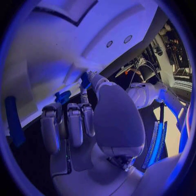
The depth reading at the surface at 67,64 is 0.073 m.
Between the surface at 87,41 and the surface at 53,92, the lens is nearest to the surface at 87,41.
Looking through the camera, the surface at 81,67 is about 0.103 m away.
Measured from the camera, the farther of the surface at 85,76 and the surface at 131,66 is the surface at 131,66.
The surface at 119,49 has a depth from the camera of 0.114 m.
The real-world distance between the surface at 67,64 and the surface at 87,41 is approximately 0.041 m.
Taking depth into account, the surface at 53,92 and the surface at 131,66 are 1.618 m apart.
